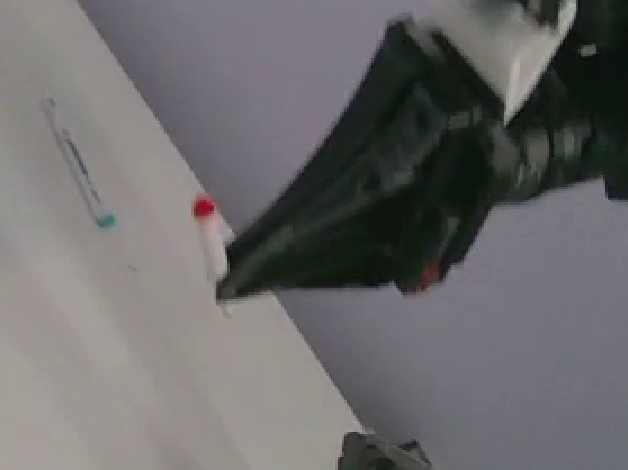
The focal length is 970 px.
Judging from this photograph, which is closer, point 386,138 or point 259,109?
point 386,138

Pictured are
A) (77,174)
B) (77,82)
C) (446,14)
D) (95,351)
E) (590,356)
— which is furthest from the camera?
(590,356)

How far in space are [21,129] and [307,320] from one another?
33.9 cm

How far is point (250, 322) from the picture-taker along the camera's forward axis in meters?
0.784

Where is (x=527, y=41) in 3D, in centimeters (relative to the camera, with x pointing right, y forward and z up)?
(7.2, 37.9, 6.7)

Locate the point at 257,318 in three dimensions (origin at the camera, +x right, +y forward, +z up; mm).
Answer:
(-47, 797, -67)

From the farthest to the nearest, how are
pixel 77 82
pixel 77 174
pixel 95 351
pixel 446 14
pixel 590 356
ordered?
pixel 590 356
pixel 77 82
pixel 77 174
pixel 95 351
pixel 446 14

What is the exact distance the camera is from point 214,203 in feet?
2.949

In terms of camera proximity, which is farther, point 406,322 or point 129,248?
point 406,322

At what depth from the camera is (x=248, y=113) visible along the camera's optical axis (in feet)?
2.876

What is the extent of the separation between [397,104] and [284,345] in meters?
0.423

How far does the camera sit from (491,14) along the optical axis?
37.8cm

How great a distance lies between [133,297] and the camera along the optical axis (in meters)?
0.669

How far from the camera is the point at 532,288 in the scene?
32.94 inches

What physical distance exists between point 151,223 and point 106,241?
0.068 meters

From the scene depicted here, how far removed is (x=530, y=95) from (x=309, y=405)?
0.407 meters

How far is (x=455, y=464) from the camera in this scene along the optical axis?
0.885 metres

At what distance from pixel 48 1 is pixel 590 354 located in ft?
1.722

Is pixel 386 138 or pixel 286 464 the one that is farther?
pixel 286 464

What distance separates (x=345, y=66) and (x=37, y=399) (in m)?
0.428

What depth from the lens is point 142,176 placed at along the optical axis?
769mm

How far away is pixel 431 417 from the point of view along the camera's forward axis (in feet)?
2.896

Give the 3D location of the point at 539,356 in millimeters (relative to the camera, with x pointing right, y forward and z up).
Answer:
(176, 845, -101)
